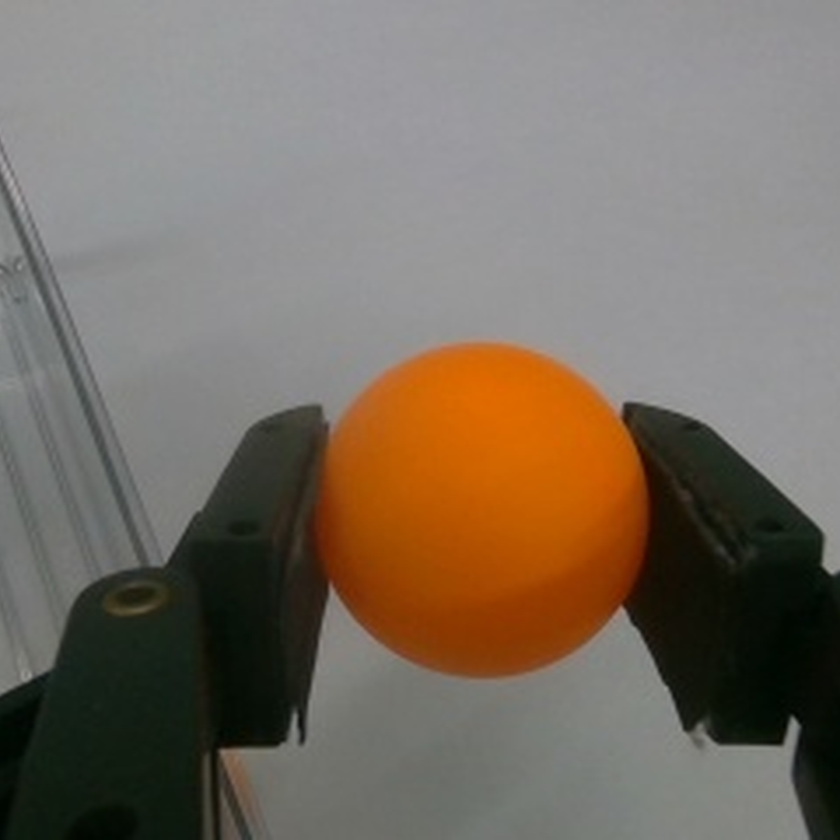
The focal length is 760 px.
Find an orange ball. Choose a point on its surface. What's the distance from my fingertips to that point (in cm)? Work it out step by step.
Where the fingertips would meet: pixel (464, 470), depth ≈ 11.4 cm
Orange ball: pixel (453, 540), depth ≈ 7.5 cm
Forward = object depth - fingertip depth = 7.5 - 11.4 = -3.9 cm
Right of the fingertips ≈ -0.4 cm
Down from the fingertips ≈ 0.4 cm
Total distance = √(forward² + right² + down²) = √((-3.9)² + (-0.4)² + 0.4²) = 3.9 cm
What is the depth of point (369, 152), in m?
0.273
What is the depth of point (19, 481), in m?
0.190
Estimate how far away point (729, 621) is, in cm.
6.9
